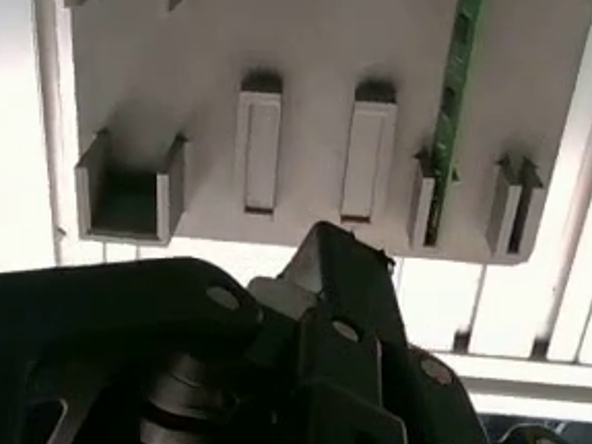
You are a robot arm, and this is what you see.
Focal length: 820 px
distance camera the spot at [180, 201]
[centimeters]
35.9 centimeters
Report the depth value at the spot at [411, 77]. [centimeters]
34.5 centimeters
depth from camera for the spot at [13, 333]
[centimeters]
8.9 centimeters
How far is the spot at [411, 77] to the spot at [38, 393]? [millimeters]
275 millimeters
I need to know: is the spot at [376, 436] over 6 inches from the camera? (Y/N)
N
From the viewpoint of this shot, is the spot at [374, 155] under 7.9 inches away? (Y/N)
N
